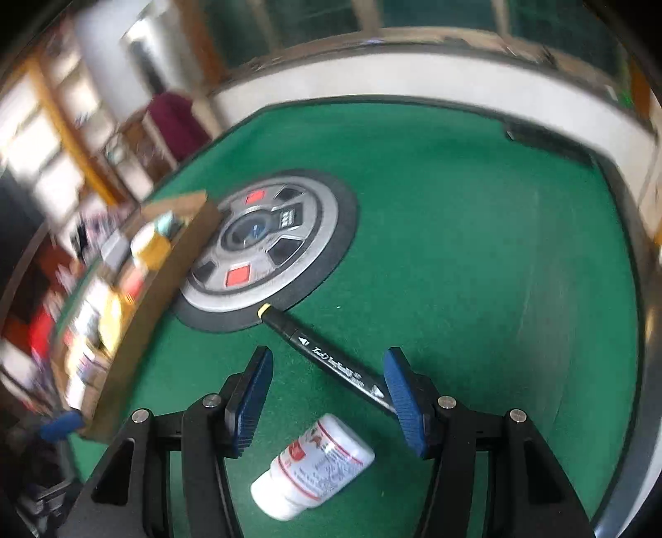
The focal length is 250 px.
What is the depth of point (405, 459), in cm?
10.8
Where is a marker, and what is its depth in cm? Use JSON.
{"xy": [331, 360], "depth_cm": 13.9}
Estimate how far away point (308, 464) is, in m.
0.090
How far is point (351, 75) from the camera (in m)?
0.910
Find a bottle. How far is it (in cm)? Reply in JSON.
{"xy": [314, 467], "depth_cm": 8.9}
